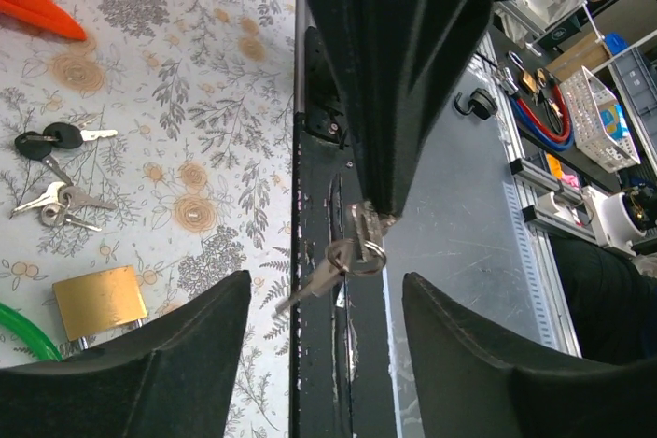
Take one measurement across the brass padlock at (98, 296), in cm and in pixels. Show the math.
True span ≈ 4.4 cm
Edge pixels: (91, 273), (108, 329)
Span in the image = √((108 − 91)² + (329 − 273)²) = 59 px
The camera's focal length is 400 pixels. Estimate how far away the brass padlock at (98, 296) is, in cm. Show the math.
Distance from the camera = focal length × true span / span in the image = 400 × 4.4 / 59 = 29.8 cm
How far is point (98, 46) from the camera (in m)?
0.402
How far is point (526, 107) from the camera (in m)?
1.012
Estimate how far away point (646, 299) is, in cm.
88.6
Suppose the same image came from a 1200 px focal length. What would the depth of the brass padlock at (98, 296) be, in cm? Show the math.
Distance from the camera = focal length × true span / span in the image = 1200 × 4.4 / 59 = 89.5 cm
